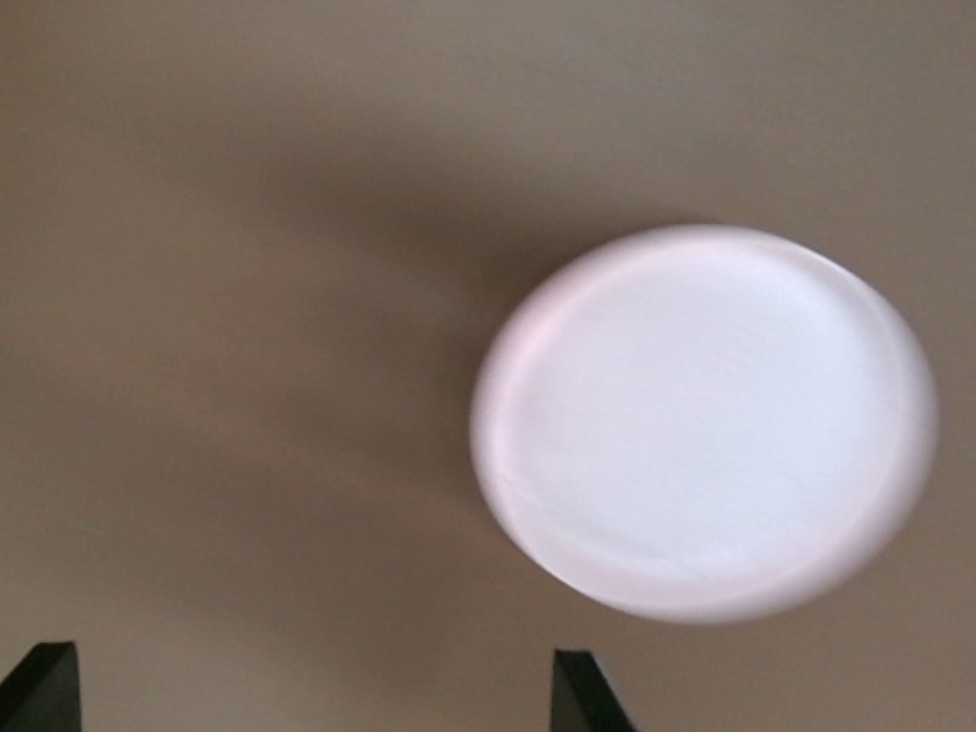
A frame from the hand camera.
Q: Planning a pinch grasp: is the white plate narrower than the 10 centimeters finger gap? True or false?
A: false
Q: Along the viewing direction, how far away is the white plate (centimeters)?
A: 36.7 centimeters
